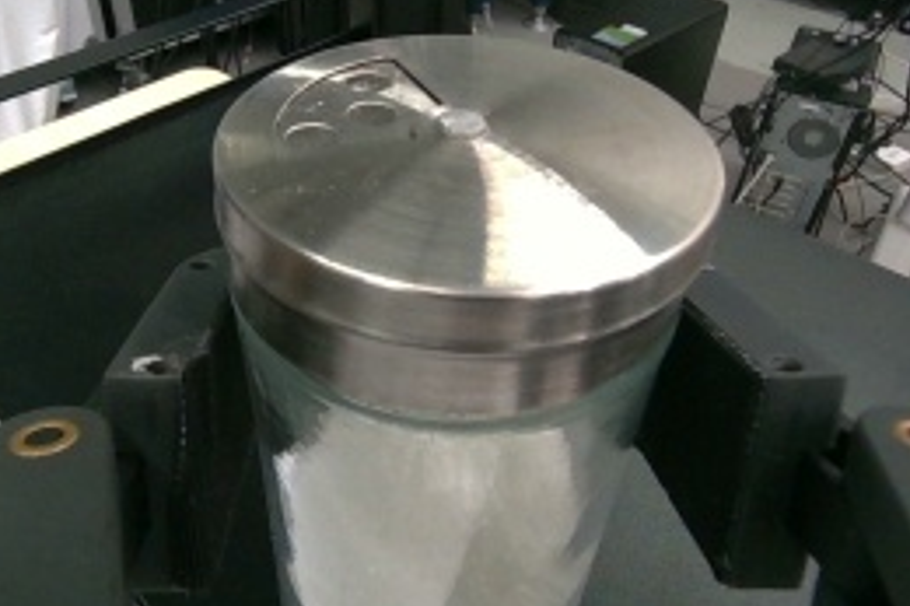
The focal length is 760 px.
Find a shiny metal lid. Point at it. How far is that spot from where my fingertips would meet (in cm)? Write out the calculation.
Where the fingertips would meet: pixel (427, 302), depth ≈ 11.2 cm
Shiny metal lid: pixel (467, 180), depth ≈ 5.6 cm
Ahead = object depth − fingertip depth = 5.6 − 11.2 = -5.6 cm
Right of the fingertips ≈ -0.1 cm
Down from the fingertips ≈ -1.2 cm
Straight-line distance = √(ahead² + right² + down²) = √((-5.6)² + (-0.1)² + (-1.2)²) = 5.7 cm
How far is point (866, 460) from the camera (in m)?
0.061
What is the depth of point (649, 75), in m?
1.527
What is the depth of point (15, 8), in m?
1.602
